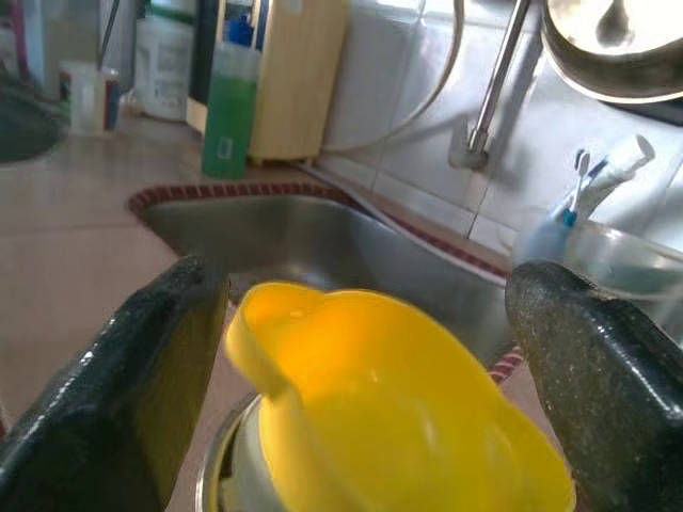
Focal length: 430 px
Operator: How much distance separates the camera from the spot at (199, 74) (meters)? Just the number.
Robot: 0.72
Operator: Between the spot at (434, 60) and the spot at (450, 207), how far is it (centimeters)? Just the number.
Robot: 21
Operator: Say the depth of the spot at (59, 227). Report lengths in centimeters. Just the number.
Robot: 36
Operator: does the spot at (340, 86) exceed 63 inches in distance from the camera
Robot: No.
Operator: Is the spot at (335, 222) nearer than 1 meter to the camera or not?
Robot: Yes.
